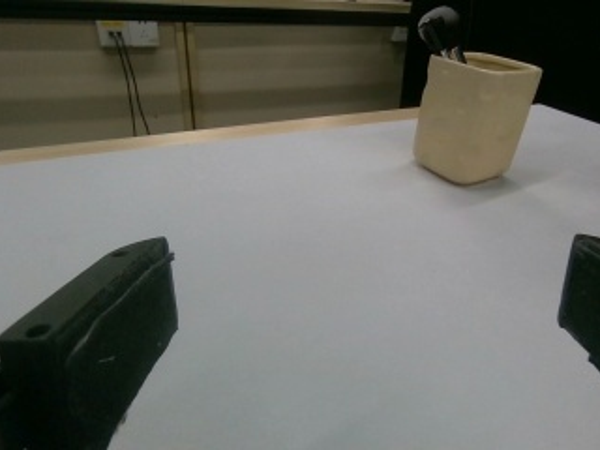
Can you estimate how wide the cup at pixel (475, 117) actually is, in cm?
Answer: 9.4 centimetres.
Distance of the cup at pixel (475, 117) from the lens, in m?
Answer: 0.353 metres.
